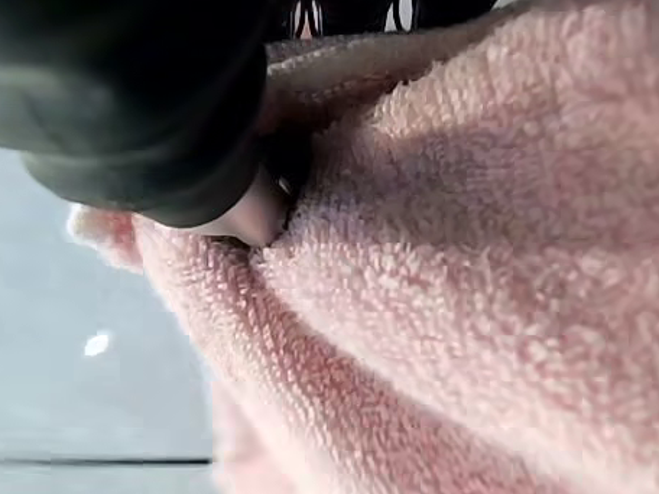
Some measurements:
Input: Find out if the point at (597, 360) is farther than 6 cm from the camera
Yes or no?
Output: Yes
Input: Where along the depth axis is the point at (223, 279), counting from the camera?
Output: ~9.2 cm
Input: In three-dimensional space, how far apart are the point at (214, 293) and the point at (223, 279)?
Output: ~0.4 cm
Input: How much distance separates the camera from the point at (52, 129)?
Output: ~6.4 cm
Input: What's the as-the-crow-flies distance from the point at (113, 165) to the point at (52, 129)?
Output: ~1.0 cm
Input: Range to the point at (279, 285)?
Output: ~8.9 cm
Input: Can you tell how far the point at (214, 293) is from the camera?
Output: ~9.3 cm
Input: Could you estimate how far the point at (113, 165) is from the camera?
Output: ~7.2 cm
